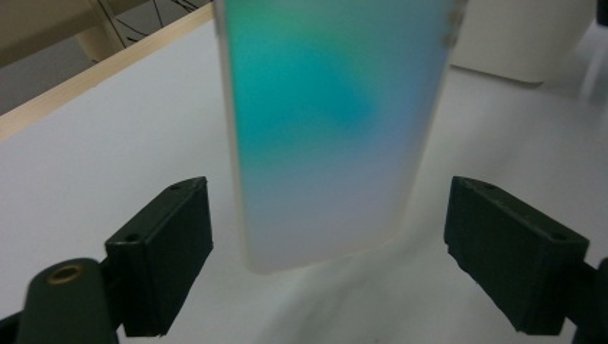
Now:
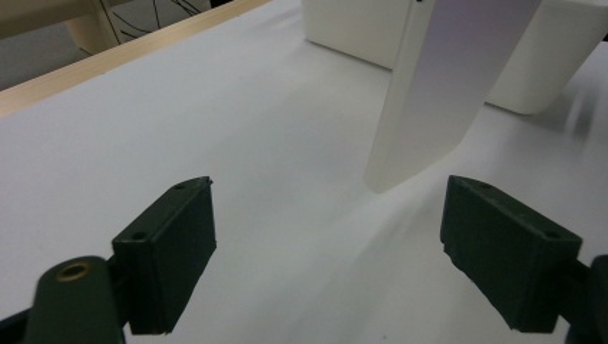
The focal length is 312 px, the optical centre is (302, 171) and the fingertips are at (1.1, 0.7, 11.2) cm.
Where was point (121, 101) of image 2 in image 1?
[114, 109]
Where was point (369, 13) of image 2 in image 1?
out of view
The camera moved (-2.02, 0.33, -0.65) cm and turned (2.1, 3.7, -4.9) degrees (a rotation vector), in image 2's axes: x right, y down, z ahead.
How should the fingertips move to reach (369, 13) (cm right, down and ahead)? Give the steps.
Same point in image 1: out of view, so can't triangulate
Depth by eye: about 29.7 cm
Right of the camera: about 6.4 cm
Down from the camera: about -15.2 cm
From the fingertips = (right, down, depth) - fingertips = (6.4, -15.2, 29.7) - (1.1, 0.7, 11.2) = (5.3, -15.9, 18.5) cm
Between the fingers? no
